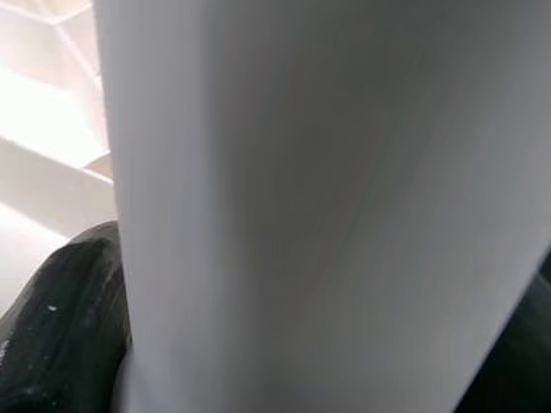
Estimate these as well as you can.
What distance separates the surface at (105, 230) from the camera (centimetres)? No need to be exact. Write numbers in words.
seven centimetres
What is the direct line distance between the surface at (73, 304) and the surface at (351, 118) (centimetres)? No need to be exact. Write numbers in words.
four centimetres
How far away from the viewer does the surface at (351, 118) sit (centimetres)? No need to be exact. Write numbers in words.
five centimetres
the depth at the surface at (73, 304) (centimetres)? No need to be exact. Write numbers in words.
six centimetres
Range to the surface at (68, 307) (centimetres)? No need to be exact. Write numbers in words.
six centimetres
